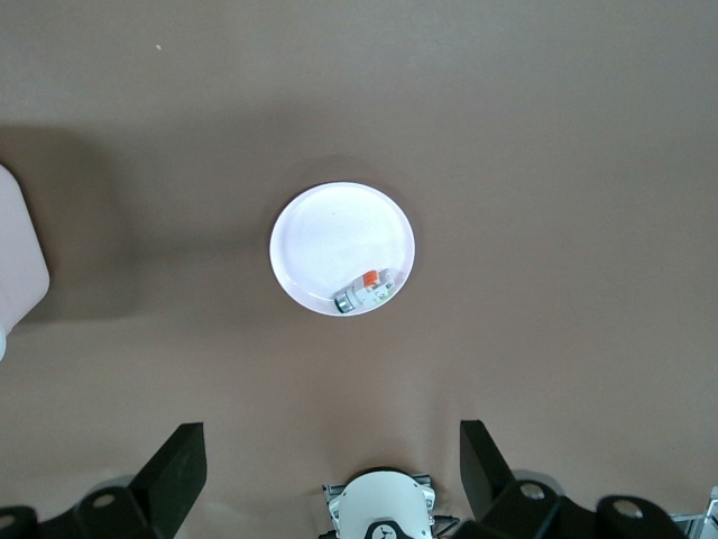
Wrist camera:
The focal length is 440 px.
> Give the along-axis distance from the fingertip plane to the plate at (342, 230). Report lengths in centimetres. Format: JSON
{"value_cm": 40.6}
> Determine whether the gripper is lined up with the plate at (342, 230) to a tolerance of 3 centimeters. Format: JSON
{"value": false}
